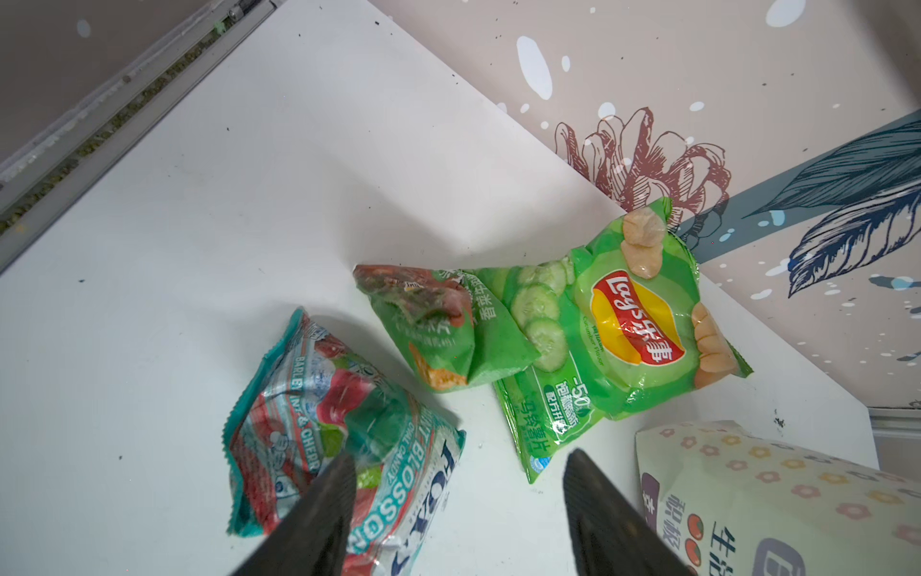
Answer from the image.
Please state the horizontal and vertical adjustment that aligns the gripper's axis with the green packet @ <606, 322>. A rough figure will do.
Right by 12 cm, down by 6 cm
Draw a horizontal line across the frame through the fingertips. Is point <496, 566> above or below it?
Below
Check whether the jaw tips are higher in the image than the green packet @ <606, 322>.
No
